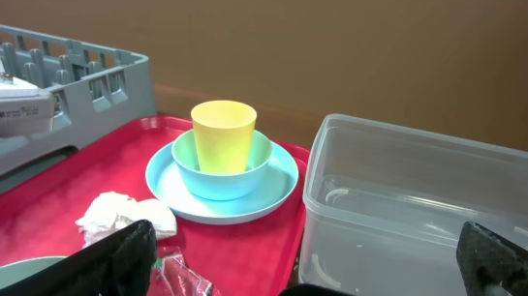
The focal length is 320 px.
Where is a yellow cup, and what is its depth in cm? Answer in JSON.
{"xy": [223, 117], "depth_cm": 37.8}
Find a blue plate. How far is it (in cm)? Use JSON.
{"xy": [239, 210], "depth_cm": 34.8}
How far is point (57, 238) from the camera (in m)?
0.29
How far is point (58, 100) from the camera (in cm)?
36.7
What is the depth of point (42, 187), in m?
0.34
